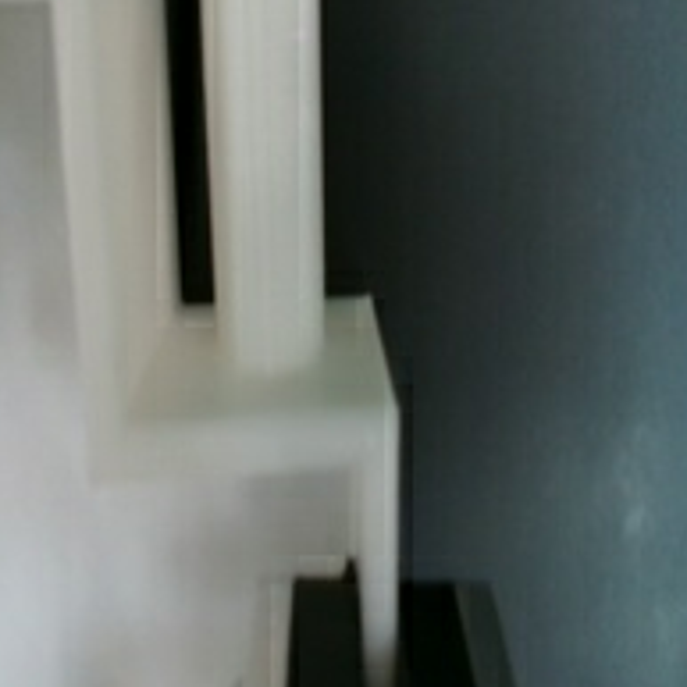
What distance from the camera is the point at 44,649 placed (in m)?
0.111

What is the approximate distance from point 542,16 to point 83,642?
0.344 feet

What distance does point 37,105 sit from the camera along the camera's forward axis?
9.3cm

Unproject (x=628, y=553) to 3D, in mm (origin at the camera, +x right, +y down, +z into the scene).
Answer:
(51, 21, 103)

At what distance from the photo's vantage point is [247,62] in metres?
0.076

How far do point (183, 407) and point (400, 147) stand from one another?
39 mm

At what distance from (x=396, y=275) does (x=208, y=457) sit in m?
0.035

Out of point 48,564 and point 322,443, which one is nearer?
point 322,443

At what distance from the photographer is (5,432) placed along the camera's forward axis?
0.336 feet

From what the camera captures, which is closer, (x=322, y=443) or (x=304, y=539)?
(x=322, y=443)

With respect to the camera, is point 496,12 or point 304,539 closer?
point 496,12

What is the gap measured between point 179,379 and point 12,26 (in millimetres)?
45

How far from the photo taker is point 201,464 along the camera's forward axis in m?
0.074

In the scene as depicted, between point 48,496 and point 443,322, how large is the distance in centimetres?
7.5

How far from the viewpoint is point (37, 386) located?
0.101 meters

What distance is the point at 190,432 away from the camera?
0.073m

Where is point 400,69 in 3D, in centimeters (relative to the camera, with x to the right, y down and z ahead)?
(0.9, -2.4, 8.5)

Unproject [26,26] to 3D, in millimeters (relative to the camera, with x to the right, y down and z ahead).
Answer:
(-52, -29, 91)

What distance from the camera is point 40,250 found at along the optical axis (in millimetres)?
97

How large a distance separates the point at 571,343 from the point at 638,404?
0.014 meters

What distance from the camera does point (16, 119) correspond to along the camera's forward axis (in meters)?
0.093
